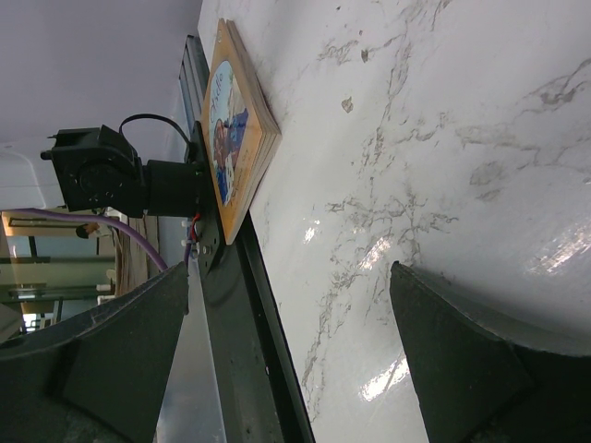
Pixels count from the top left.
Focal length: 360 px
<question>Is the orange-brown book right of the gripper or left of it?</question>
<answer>Left</answer>
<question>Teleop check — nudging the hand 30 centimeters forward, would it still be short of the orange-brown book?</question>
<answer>No</answer>
